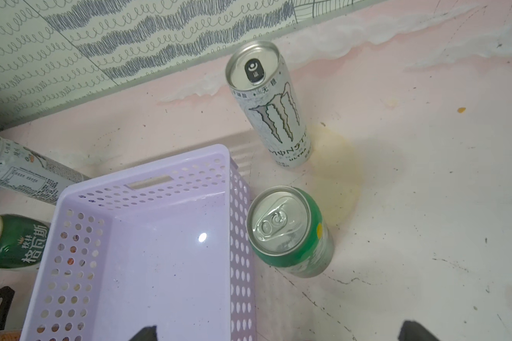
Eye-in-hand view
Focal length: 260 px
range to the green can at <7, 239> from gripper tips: 39.5 centimeters.
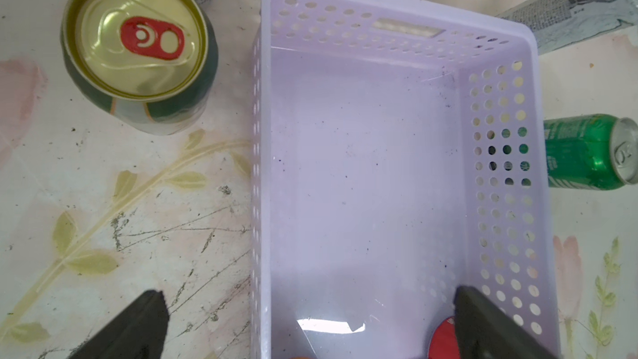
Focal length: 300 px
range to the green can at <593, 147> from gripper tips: 29.7 centimeters.
